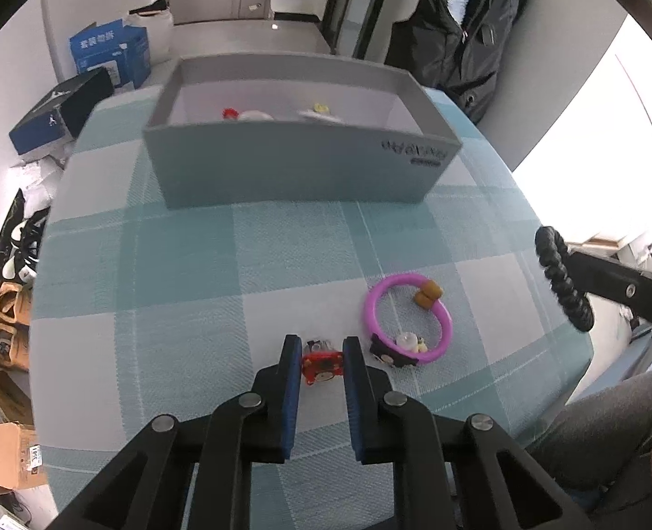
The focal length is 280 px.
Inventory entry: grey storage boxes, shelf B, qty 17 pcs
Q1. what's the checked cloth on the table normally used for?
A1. It's used to cover and protect a table.

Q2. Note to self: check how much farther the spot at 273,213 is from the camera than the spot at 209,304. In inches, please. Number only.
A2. 1.4

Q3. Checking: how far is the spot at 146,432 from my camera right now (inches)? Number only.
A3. 2.2

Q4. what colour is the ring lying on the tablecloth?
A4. Purple

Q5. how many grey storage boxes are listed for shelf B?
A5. There are 17 pcs listed for shelf B.

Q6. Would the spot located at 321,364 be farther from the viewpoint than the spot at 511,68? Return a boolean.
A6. false

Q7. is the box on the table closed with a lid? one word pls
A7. No

